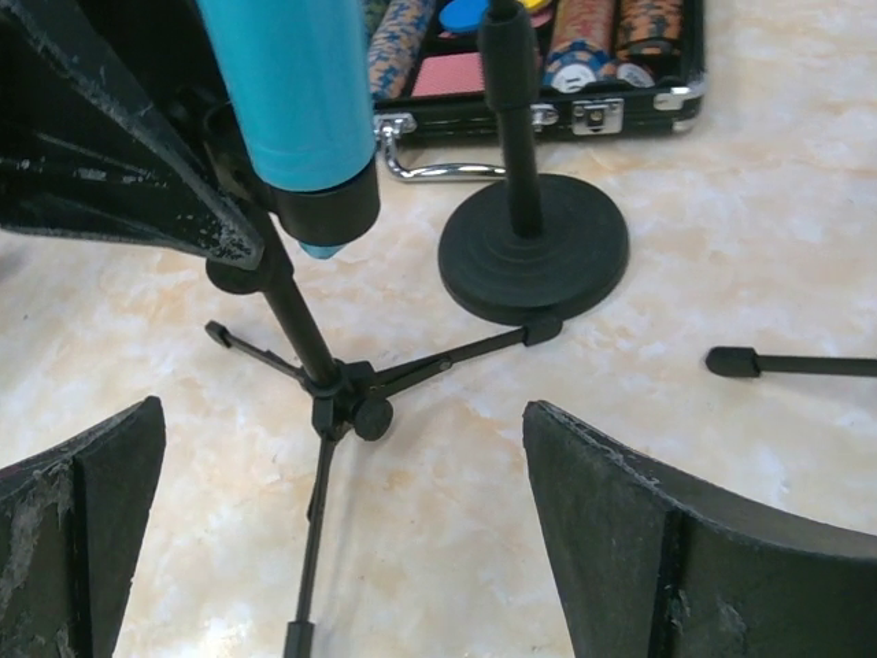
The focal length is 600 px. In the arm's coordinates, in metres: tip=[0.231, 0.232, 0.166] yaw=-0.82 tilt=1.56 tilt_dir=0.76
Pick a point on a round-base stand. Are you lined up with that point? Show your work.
Round-base stand: pixel (533, 247)
Going straight down, the gripper lands at: (447, 589)
Gap right in the image ≈ 0.070 m
Gap up in the image ≈ 0.171 m
Image right, in the arm's axes = (cos(yaw), sin(yaw)) = (cos(-0.82), sin(-0.82)) = (0.682, -0.731)
Image up, in the arm's axes = (-sin(yaw), cos(yaw)) = (0.731, 0.682)
Move = gap right * image right + gap up * image up = 0.070 * (0.682, -0.731) + 0.171 * (0.731, 0.682) = (0.173, 0.065) m
Goal = tip + move = (0.231, 0.232) + (0.173, 0.065) = (0.404, 0.297) m
Distance to move = sqrt(0.173^2 + 0.065^2) = 0.185 m
Lined up (within 0.02 m)? 0.185 >= 0.02, so no
